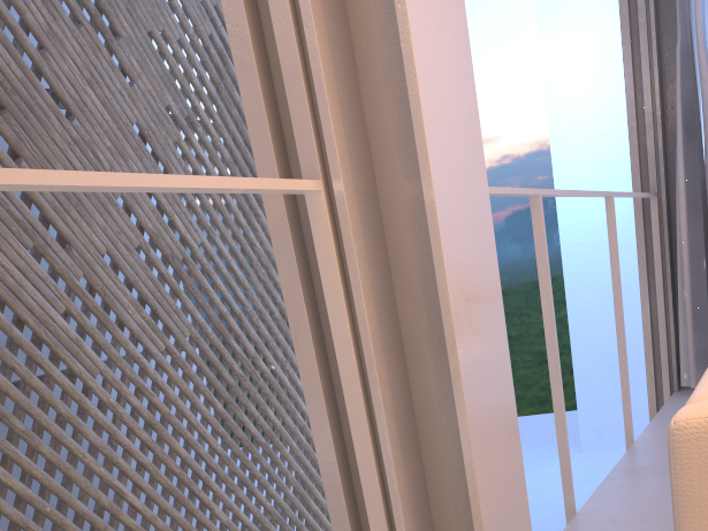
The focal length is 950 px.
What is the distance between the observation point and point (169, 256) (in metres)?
3.68

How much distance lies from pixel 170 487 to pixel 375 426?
8.34ft

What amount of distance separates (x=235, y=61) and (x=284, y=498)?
3538mm

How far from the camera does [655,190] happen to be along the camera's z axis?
2586mm

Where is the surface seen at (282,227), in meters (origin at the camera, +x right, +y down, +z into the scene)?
(-0.06, -0.03, 0.92)

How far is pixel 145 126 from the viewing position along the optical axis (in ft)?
12.2

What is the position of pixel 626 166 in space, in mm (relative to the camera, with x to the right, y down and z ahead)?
(2270, -782, 8731)

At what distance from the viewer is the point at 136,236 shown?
351cm

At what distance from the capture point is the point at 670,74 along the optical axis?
2639 millimetres

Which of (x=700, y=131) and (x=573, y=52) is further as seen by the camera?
(x=573, y=52)

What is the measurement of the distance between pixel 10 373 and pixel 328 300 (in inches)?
83.8

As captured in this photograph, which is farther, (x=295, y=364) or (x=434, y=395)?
(x=295, y=364)

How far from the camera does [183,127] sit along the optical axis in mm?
4019

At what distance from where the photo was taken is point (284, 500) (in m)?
4.26

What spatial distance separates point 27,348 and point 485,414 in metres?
2.17

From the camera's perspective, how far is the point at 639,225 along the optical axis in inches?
103

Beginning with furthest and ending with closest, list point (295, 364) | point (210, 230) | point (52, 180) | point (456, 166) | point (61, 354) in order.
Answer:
point (295, 364)
point (210, 230)
point (61, 354)
point (456, 166)
point (52, 180)

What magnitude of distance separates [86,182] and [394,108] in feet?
1.25

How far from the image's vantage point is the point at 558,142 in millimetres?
8971

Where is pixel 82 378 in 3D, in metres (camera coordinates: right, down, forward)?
(-0.81, 0.33, 3.02)

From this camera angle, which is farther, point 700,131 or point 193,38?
point 193,38

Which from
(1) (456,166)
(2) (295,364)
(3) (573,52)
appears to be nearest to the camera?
(1) (456,166)

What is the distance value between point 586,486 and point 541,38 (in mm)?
3646
